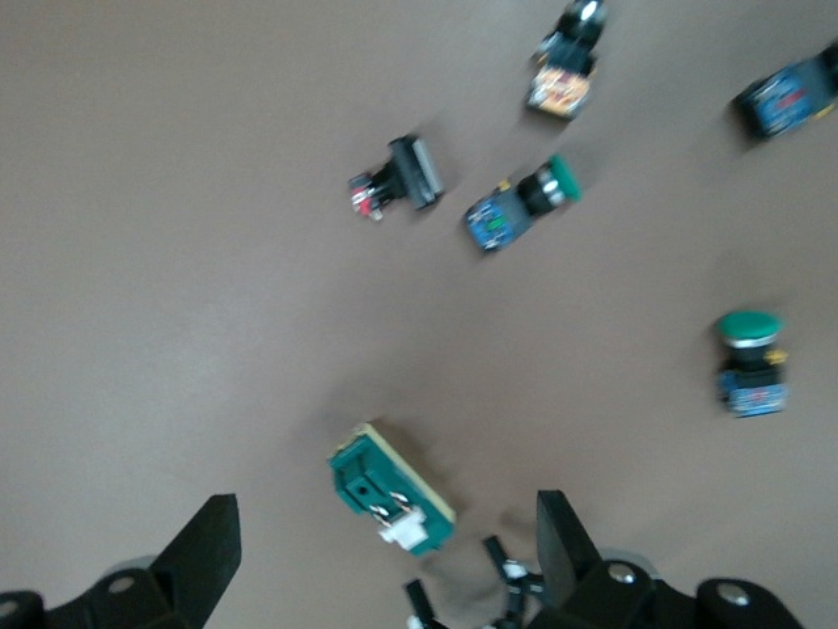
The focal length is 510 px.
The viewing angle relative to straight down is 18 degrees.
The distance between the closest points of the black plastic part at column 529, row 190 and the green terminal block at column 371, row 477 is 21.5 cm.
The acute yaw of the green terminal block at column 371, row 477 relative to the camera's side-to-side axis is 49 degrees.
